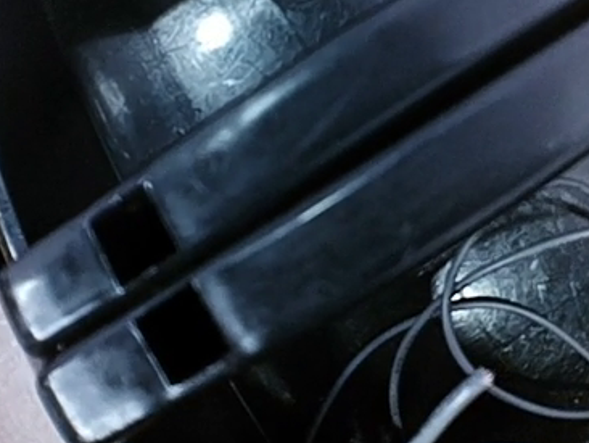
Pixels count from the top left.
* **viewer distance to the spot at (271, 2) (millimetres):** 126
* **the spot at (271, 2) / the spot at (348, 364) distance (millimetres):** 87
* **depth of the spot at (496, 324) (millimetres):** 111
* **depth of the spot at (348, 364) (millimetres):** 118
* **the spot at (354, 2) distance to camera (millimetres):** 122
